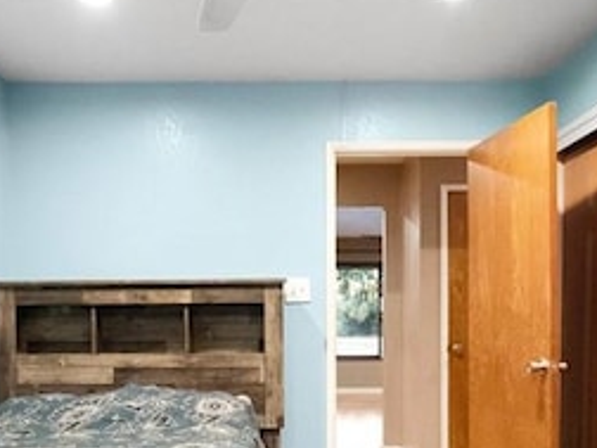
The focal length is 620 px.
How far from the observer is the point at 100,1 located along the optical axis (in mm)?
2520

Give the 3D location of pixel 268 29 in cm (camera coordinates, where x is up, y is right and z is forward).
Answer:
(80, -13, 280)

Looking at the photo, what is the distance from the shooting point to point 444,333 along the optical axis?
4.47 meters

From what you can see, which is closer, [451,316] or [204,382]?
[204,382]

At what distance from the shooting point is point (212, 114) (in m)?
3.38

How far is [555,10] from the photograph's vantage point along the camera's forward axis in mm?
2726

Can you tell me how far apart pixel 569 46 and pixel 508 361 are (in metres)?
1.48

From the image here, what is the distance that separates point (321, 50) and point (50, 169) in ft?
4.97

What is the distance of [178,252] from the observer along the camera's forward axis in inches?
129

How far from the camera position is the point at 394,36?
9.53 feet

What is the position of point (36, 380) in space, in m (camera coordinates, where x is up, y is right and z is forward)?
(-0.78, -1.30, 2.95)

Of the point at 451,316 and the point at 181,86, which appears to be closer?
the point at 181,86

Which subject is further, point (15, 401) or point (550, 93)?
point (550, 93)

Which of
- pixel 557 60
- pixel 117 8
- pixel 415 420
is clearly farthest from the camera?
pixel 415 420

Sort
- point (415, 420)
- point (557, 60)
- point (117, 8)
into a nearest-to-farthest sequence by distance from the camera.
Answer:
point (117, 8) < point (557, 60) < point (415, 420)

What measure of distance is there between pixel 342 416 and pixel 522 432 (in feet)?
15.3

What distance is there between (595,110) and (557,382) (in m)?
1.19

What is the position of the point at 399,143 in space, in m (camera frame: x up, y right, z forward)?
(0.39, 0.52, 3.41)

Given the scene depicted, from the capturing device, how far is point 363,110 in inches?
136

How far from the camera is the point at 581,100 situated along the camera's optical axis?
3.06 meters

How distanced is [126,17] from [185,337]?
57.3 inches

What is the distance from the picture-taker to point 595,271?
2.95 metres

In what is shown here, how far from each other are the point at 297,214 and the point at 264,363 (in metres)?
0.81
